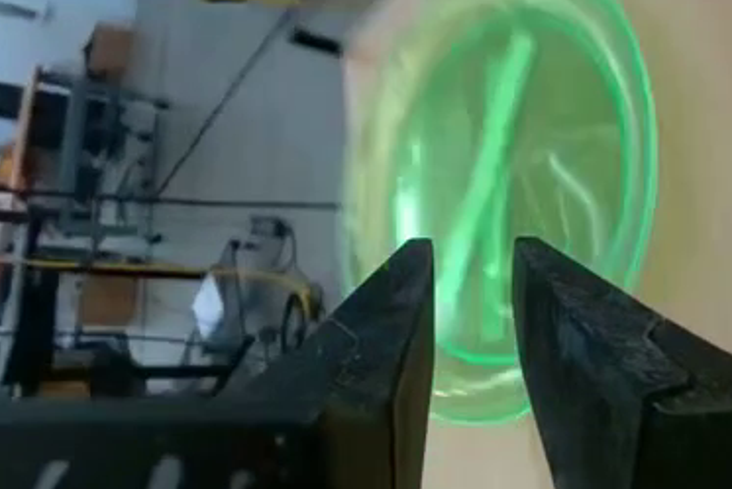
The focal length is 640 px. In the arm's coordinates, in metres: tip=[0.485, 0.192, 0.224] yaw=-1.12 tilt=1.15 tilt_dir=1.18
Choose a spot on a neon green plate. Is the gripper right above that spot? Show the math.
Neon green plate: pixel (509, 173)
Spot straight below the gripper: (728, 307)
Error right in the picture ≈ -0.064 m
Error up in the picture ≈ 0.053 m
Picture right, in the arm's axes = (cos(yaw), sin(yaw)) = (cos(-1.12), sin(-1.12)) = (0.436, -0.900)
Picture up, in the arm's axes = (-sin(yaw), cos(yaw)) = (0.900, 0.436)
Move = error right × picture right + error up × picture up = -0.064 × (0.436, -0.900) + 0.053 × (0.900, 0.436) = (0.020, 0.081) m
Goal = tip + move = (0.485, 0.192) + (0.020, 0.081) = (0.505, 0.273) m
Distance to move = √(0.020² + 0.081²) = 0.083 m
Lined up (within 0.02 m)? 0.083 ≥ 0.02, so no
